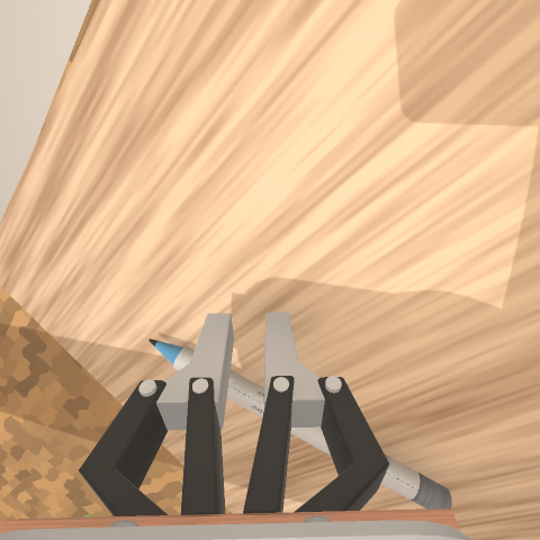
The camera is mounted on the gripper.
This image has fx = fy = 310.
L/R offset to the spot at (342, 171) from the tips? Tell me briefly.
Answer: 3.2 cm to the right to line up with the spot at (342, 171).
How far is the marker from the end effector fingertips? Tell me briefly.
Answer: 3.9 cm away.
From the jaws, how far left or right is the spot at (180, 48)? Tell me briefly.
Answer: 1.9 cm to the left or so.
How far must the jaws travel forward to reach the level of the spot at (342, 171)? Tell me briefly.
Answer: Approx. 1.3 cm.
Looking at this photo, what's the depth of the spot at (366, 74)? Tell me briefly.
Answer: I'd say 8.8 cm.
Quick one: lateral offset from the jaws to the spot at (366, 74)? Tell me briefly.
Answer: From here, 3.6 cm to the right.
